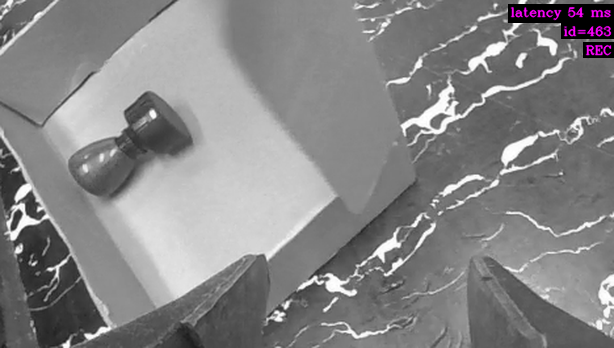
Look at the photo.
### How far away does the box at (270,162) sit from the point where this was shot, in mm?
396 mm

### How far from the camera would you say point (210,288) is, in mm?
122 mm

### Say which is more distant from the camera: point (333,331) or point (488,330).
point (333,331)

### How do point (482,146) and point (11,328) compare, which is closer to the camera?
point (482,146)

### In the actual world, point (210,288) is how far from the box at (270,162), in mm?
276 mm

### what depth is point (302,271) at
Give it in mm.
342 mm

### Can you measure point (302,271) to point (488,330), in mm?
241 mm

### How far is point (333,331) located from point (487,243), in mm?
105 mm

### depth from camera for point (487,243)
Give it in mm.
324 mm

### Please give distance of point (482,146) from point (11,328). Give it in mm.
350 mm

